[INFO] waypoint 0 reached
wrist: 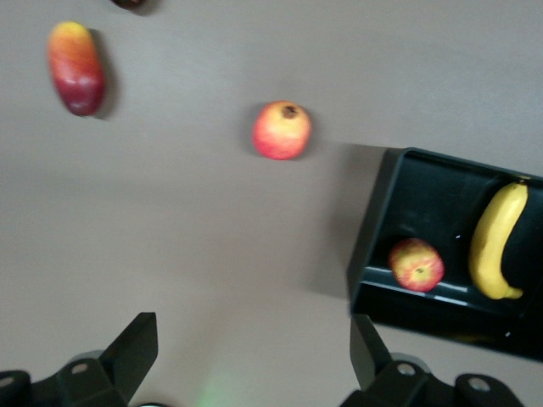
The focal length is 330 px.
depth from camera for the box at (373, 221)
Roughly 17.3 in.
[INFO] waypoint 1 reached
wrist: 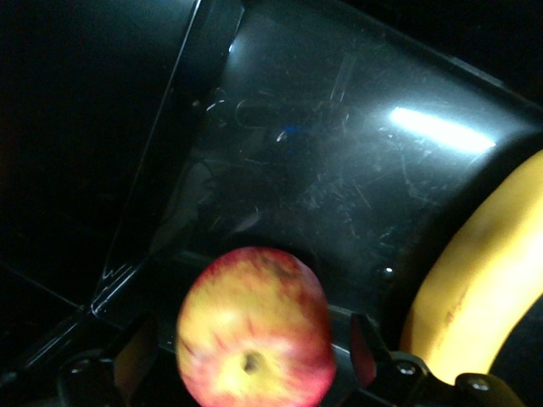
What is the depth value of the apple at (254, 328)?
The apple at (254, 328) sits about 5.2 in away.
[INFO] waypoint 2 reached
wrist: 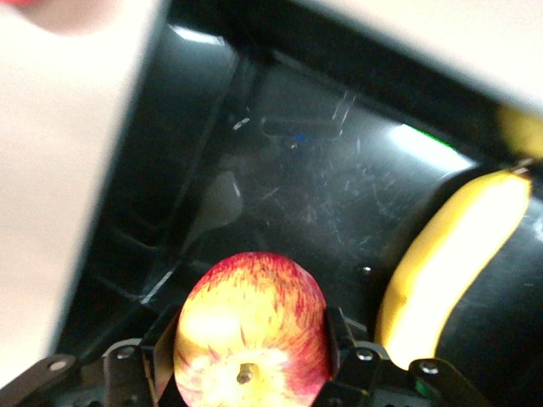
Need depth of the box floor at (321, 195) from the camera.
About 9.2 in from the camera.
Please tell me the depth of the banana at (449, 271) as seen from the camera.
It's about 7.8 in away.
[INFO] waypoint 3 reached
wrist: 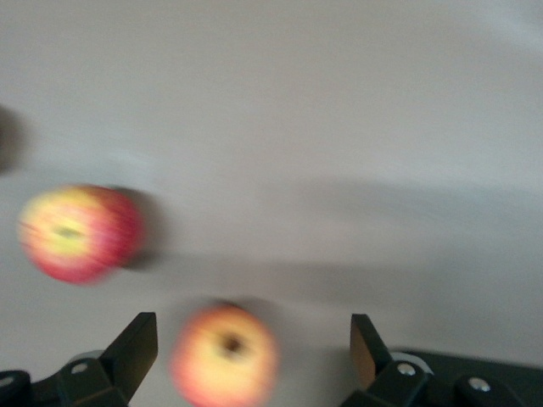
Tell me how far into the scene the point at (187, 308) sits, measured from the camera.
It's about 11.4 in away.
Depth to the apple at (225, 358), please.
Depth: 8.7 in.
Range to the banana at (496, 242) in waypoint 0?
About 18.4 in.
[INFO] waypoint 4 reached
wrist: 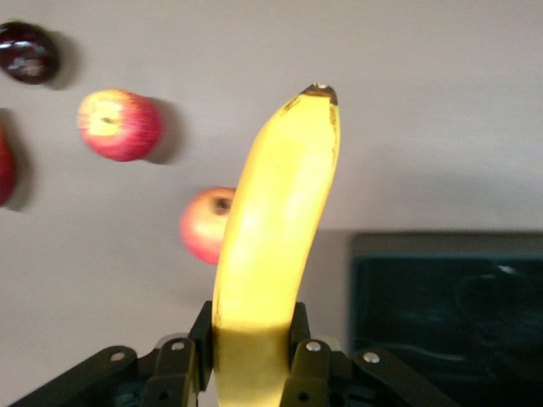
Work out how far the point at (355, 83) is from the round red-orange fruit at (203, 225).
approx 8.1 in
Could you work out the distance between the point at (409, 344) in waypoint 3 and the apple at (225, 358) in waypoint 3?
Approximately 6.8 in.
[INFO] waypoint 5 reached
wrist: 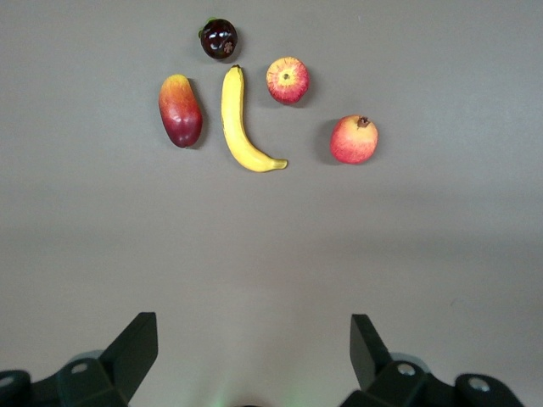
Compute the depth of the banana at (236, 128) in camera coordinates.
Approximately 22.0 in.
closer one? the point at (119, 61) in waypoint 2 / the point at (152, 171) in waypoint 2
The point at (152, 171) in waypoint 2, it seems.
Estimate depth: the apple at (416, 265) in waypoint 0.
Its depth is about 18.1 in.
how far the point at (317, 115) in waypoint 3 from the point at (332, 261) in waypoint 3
roughly 5.0 in
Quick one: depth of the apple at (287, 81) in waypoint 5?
Depth: 20.2 in.
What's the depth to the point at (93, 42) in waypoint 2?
Maybe 8.9 in.
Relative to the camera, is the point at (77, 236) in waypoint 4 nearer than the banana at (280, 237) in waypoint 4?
No.
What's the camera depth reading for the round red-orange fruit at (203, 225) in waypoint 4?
The depth is 11.9 in.
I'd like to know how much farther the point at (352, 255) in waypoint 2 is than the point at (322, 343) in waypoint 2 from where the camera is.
Estimated 4.3 in.
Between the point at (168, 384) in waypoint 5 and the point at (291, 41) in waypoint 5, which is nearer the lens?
The point at (291, 41) in waypoint 5, I think.
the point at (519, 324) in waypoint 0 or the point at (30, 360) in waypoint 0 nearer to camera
That would be the point at (519, 324) in waypoint 0.
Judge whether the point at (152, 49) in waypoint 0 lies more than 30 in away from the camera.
No.
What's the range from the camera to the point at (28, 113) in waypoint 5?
Close to 24.3 in.
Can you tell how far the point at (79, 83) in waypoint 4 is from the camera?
Depth: 14.7 in.
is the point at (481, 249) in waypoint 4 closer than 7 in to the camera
No.
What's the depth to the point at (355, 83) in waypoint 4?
Roughly 13.1 in.
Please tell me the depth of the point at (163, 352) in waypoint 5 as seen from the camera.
Depth: 27.2 in.
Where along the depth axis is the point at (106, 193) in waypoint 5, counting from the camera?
Around 25.0 in.
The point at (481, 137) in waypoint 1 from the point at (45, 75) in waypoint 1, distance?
About 7.2 in, straight-line.
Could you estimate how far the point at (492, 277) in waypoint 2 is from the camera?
9.3 in or so.
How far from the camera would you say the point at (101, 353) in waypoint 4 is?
It's roughly 4.3 in from the lens.
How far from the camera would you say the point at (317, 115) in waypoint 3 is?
Approximately 11.0 in.
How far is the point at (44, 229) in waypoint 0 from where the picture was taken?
Somewhere near 22.1 in.
